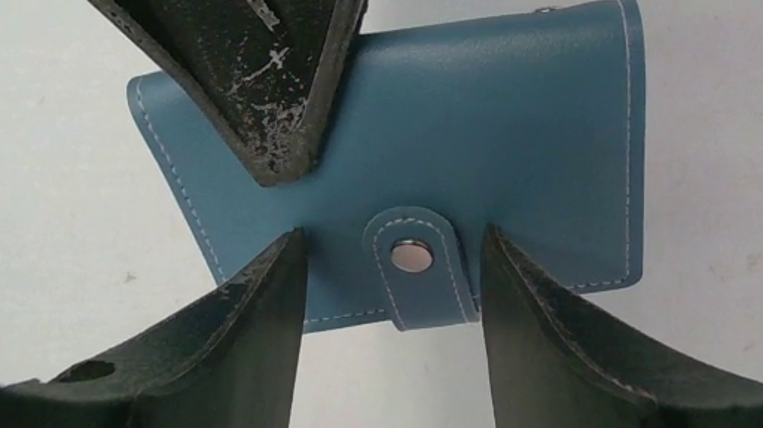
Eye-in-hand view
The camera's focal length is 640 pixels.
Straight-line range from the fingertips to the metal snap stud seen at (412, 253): 0.3 in.
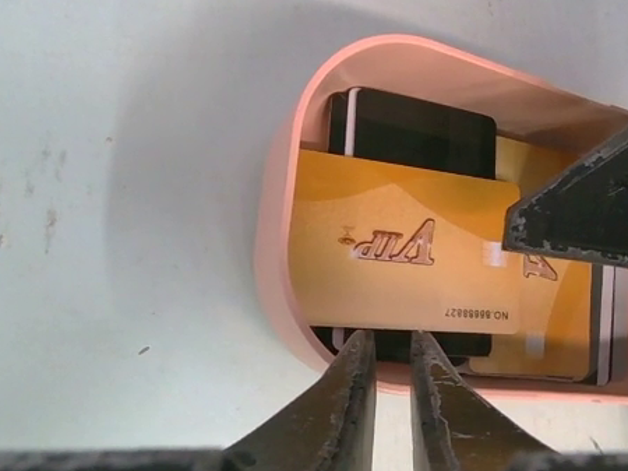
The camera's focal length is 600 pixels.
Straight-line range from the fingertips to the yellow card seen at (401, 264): 2.0 in.
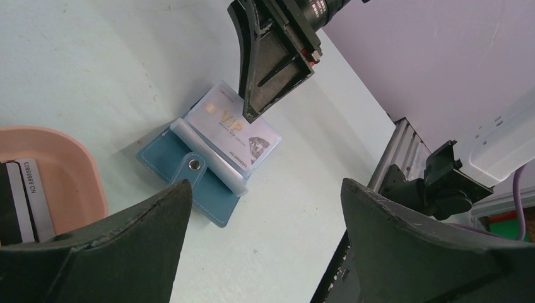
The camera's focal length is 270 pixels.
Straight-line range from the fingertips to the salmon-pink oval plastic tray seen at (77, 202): 6.4 in.
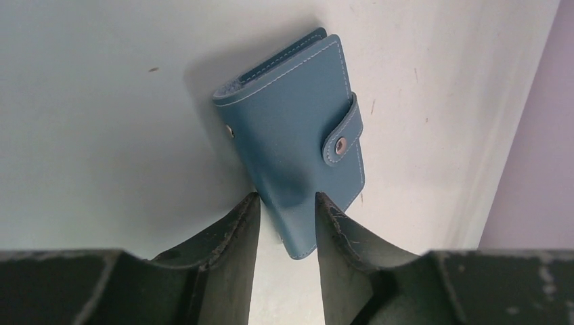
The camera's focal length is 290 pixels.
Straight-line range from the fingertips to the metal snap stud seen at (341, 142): 1.7 in.
